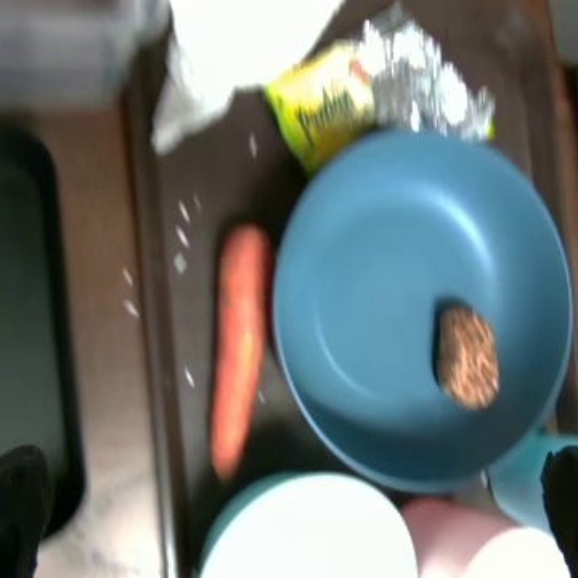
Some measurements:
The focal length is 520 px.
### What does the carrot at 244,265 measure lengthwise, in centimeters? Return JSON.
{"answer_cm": 14.0}

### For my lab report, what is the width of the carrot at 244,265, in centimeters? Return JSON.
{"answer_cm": 2.4}

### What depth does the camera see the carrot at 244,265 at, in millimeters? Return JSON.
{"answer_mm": 280}

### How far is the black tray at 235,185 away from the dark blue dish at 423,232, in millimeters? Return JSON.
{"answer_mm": 128}

